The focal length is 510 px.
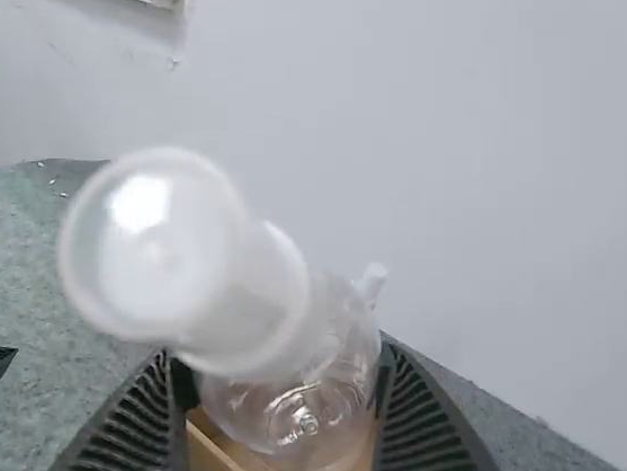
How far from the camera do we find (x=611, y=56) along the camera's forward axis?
0.396 m

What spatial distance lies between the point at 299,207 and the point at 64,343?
0.947 feet

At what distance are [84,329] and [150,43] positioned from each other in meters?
0.403

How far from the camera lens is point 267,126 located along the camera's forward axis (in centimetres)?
59.5

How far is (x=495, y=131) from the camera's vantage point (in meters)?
0.457

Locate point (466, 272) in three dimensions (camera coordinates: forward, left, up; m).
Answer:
(0.503, -0.151, -0.036)

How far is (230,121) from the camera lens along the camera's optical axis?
0.624 m

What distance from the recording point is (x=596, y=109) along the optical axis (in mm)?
410

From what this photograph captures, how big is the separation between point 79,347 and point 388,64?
0.378m

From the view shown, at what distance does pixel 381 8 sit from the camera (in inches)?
19.19

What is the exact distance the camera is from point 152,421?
9.0 centimetres

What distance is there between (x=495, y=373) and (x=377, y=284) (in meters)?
0.241

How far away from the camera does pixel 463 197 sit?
48.7 cm

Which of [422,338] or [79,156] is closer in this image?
[422,338]

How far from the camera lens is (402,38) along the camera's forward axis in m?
0.483

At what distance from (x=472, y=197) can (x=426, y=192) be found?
4.6cm

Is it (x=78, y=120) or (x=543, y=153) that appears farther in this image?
(x=78, y=120)

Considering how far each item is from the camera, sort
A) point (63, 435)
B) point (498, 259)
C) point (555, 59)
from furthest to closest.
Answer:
1. point (498, 259)
2. point (555, 59)
3. point (63, 435)

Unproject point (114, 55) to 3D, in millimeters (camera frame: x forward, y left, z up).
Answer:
(707, 275, 248)

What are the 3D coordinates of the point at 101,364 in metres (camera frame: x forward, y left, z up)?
(0.402, 0.169, -0.103)

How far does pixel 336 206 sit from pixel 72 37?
1.609 ft

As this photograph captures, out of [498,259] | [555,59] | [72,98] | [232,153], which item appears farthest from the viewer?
[72,98]

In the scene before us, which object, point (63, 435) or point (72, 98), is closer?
point (63, 435)
